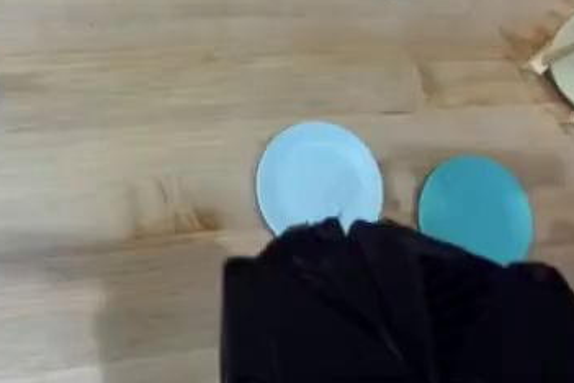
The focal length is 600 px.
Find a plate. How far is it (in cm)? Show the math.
Position in the image: (318, 177)
Opposite edges: (257, 181), (380, 172)
Span in pixels = √((380 - 257)² + (181 - 172)²) = 123 px
True span ≈ 11.1 cm
Distance = focal length · true span / span in pixels = 600 · 11.1 / 123 = 54.1 cm
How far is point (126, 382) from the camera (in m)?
0.45
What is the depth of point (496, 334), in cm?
13.9
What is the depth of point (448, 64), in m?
0.56
